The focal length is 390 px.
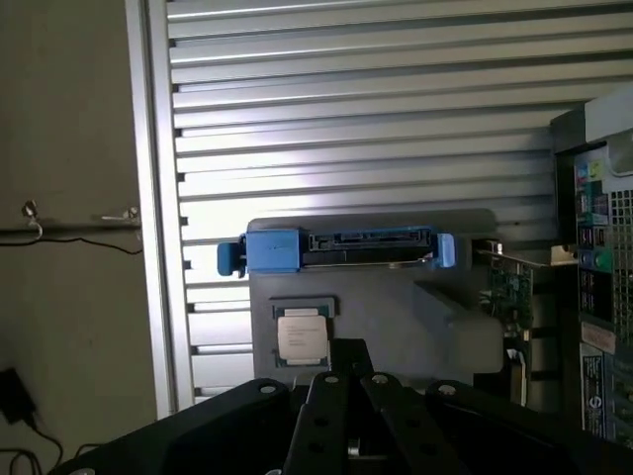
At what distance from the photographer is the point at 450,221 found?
33.8 centimetres

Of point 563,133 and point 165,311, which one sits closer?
point 563,133

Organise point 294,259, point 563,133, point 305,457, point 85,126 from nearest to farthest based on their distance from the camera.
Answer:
point 305,457 → point 294,259 → point 563,133 → point 85,126

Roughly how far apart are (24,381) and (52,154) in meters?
0.741

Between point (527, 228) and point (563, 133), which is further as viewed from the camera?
point (527, 228)

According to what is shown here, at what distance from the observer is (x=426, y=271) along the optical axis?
0.336 metres

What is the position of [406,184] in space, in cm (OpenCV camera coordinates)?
(8.0, -5.1, 34.3)

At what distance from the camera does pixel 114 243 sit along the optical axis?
120.8 cm

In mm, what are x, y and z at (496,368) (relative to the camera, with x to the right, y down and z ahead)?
(94, 66, 202)

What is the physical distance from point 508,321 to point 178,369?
0.283 meters

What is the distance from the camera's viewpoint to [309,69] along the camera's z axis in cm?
34.1

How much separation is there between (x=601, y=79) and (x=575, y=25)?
5.2 cm

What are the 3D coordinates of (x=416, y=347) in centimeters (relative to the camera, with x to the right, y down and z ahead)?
(8.8, 9.3, 34.0)

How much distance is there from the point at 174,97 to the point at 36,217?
1.141 feet

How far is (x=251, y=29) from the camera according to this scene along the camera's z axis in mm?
341

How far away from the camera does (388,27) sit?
13.24 inches

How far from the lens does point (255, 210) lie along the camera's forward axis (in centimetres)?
35.0

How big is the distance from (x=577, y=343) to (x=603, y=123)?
181mm

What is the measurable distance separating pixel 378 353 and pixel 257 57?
28.2cm

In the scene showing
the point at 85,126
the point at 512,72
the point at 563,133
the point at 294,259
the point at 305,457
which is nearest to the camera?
the point at 305,457

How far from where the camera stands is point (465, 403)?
99 millimetres

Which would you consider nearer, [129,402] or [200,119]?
[200,119]

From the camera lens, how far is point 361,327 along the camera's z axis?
34.2 cm
